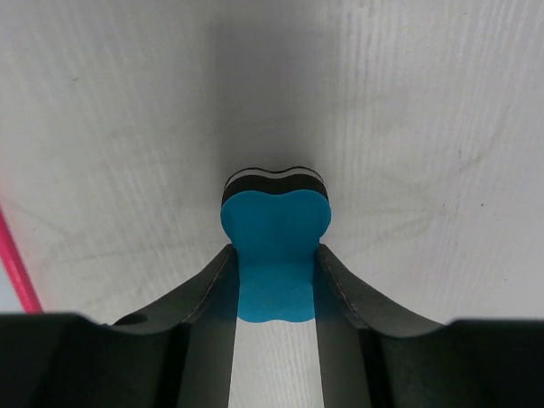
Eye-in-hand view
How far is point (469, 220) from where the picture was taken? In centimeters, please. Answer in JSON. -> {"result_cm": 16.3}
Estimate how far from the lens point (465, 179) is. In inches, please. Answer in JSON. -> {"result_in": 6.0}
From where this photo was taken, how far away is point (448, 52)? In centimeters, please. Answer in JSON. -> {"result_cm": 12.5}
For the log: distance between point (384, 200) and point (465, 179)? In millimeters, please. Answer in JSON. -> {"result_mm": 36}
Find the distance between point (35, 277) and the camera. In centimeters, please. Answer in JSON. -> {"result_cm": 18.7}
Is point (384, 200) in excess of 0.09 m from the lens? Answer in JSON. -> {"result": true}
